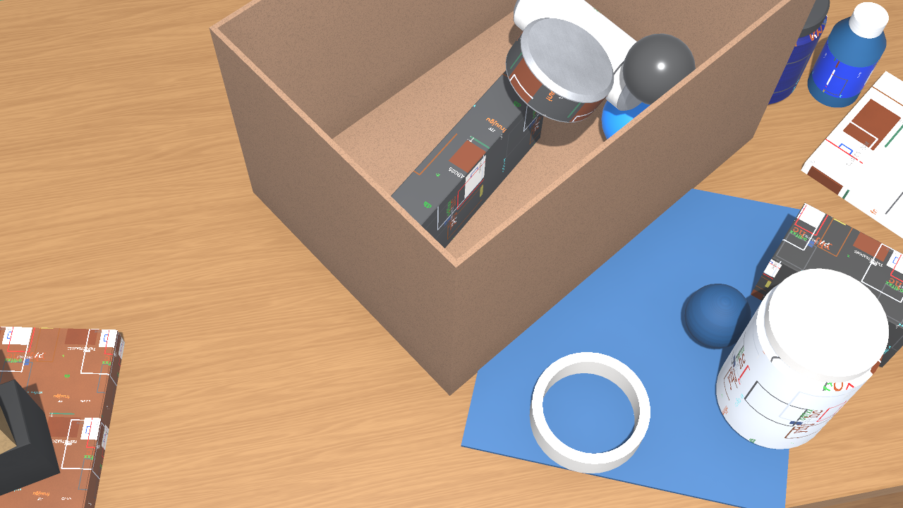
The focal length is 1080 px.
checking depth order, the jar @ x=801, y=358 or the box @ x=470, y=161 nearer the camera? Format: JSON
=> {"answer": "jar"}
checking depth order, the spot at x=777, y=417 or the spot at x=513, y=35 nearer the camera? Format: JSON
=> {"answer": "spot at x=777, y=417"}
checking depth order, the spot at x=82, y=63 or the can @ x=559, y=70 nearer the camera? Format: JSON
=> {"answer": "can @ x=559, y=70"}
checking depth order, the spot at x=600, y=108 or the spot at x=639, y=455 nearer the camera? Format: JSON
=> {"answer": "spot at x=639, y=455"}
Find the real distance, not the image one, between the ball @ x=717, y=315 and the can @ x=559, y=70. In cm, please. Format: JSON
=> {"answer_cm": 23.0}
